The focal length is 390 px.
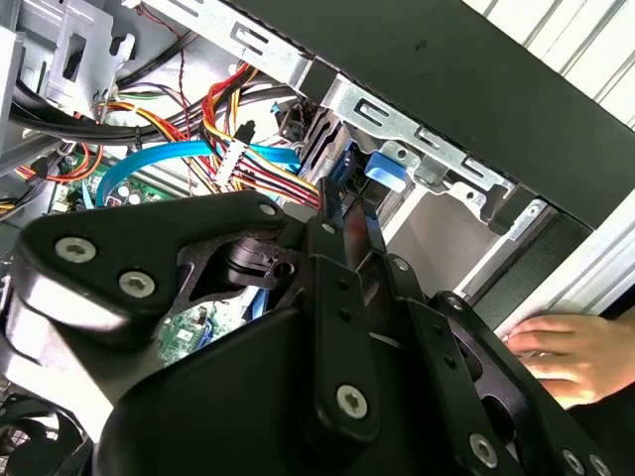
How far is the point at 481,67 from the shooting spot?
0.419 feet

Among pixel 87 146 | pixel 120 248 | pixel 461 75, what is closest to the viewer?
pixel 120 248

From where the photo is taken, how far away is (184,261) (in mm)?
86

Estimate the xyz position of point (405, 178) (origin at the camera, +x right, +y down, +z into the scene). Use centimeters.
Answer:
(3.6, -2.3, 15.8)

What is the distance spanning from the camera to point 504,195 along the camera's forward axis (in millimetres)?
157

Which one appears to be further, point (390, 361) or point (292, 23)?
point (292, 23)

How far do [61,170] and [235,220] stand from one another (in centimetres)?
26.3

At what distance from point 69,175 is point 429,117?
0.849 feet

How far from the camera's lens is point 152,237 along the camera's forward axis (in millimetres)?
81

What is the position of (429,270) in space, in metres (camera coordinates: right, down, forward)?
(0.070, 0.021, 0.244)

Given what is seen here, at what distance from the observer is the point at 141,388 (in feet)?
0.198

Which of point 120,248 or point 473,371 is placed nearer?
point 120,248

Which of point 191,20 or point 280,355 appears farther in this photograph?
point 191,20

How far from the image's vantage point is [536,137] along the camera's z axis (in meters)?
0.140

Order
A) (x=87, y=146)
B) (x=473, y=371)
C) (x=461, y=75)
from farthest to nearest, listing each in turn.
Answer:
(x=87, y=146) → (x=461, y=75) → (x=473, y=371)

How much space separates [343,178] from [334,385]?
113 millimetres

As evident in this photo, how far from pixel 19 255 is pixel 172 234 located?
1.07 inches

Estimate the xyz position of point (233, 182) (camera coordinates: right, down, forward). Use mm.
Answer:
(-33, -21, 158)

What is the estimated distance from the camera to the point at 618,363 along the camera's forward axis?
36.1 cm

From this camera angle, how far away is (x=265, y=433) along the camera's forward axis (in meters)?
0.061

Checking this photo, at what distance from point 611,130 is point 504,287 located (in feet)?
0.236

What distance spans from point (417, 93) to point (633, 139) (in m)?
0.083

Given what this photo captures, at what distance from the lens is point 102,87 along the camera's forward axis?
0.231 metres
